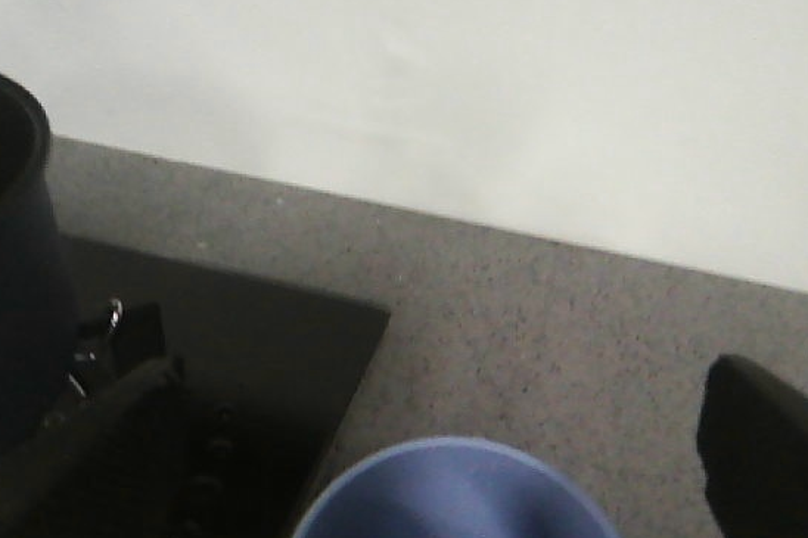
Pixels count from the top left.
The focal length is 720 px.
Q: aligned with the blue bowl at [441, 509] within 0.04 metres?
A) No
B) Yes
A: A) No
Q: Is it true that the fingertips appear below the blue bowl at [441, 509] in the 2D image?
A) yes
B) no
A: B) no
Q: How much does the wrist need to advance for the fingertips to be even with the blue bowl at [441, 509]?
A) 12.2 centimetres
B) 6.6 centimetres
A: B) 6.6 centimetres
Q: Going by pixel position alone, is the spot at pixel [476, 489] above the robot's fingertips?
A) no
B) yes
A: A) no
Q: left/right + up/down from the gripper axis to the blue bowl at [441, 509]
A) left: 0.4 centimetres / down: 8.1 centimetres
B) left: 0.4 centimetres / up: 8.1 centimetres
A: A) left: 0.4 centimetres / down: 8.1 centimetres
